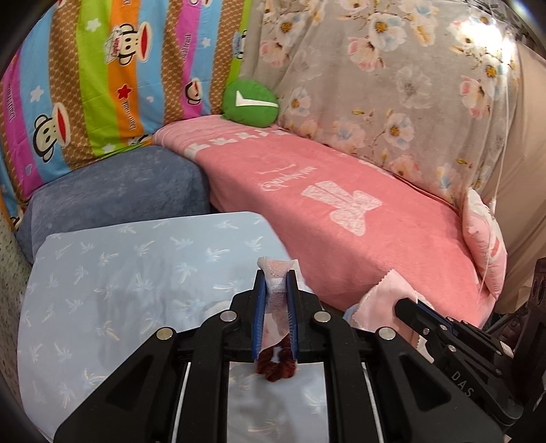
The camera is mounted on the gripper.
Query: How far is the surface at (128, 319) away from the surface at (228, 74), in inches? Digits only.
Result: 49.2
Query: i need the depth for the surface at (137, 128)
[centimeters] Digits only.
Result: 72.8
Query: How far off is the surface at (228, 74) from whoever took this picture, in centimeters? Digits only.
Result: 97.4
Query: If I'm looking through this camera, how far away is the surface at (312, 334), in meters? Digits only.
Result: 0.069
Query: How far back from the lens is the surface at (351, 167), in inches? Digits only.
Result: 34.2
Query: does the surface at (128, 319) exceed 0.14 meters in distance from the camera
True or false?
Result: true
